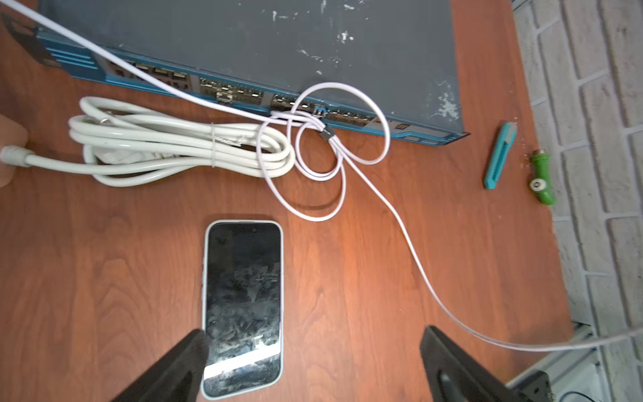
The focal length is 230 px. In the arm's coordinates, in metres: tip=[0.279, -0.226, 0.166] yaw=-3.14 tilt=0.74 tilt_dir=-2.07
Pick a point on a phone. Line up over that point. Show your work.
Phone: pixel (243, 306)
Where the gripper would land: (258, 285)
Gap right in the picture ≈ -0.013 m
Gap up in the picture ≈ -0.017 m
Picture right, in the arm's axes = (cos(yaw), sin(yaw)) = (cos(-3.14), sin(-3.14)) = (-1.000, -0.002)
Picture up, in the arm's axes = (-sin(yaw), cos(yaw)) = (0.002, -1.000)
Move = gap right × picture right + gap up × picture up = -0.013 × (-1.000, -0.002) + (-0.017) × (0.002, -1.000) = (0.013, 0.017) m
New position = tip + move = (0.279, -0.226) + (0.013, 0.017) = (0.292, -0.209) m
Length of the move = √(0.013² + 0.017²) = 0.021 m
Lined up to begin with (within 0.02 m)? 0.021 ≥ 0.02, so no
